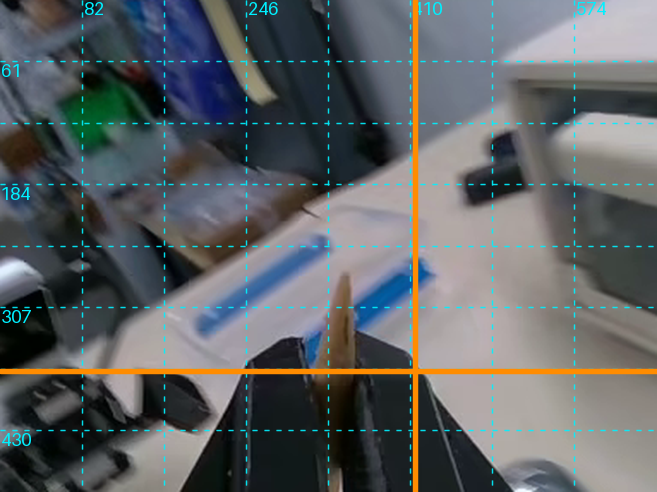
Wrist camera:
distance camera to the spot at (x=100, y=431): 0.32m
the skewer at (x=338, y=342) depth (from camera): 0.09m
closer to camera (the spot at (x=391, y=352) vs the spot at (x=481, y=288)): The spot at (x=391, y=352)
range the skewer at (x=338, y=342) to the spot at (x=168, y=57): 1.32m
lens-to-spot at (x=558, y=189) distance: 0.41m
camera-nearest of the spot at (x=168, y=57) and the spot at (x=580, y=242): The spot at (x=580, y=242)
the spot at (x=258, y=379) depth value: 0.08m
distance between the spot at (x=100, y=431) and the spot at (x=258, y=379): 0.28m
